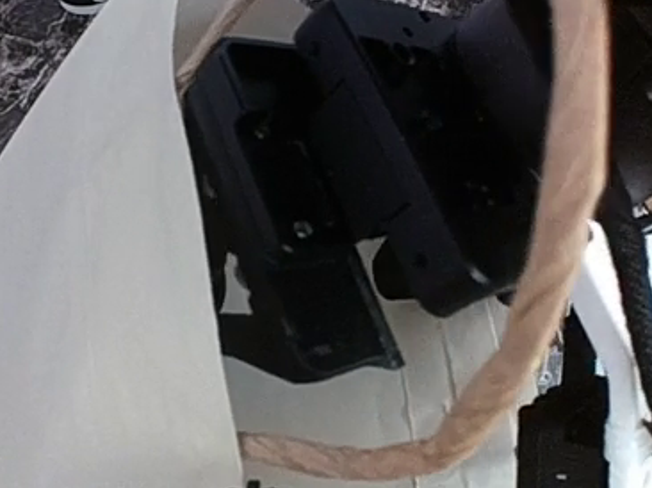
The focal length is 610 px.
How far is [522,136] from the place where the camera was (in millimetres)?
113

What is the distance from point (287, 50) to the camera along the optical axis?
12.1 centimetres

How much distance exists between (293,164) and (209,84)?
2.3 cm

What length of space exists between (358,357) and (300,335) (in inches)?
0.50

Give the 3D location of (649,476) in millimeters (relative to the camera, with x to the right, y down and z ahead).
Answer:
(68, 48, 110)

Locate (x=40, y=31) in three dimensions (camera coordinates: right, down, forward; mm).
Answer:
(-248, -186, 472)

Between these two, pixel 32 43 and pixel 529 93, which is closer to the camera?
pixel 529 93

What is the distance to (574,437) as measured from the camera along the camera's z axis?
120 millimetres

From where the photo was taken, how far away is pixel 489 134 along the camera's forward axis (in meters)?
0.117

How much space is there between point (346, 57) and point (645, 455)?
0.320ft

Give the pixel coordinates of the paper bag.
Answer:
(66, 349)

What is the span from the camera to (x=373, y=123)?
10.7 cm

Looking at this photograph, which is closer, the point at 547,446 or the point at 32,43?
the point at 547,446

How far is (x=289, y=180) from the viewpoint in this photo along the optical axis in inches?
4.40

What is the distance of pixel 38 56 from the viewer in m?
0.459

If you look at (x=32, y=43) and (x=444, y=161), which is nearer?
(x=444, y=161)

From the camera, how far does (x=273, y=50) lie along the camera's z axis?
0.392 feet
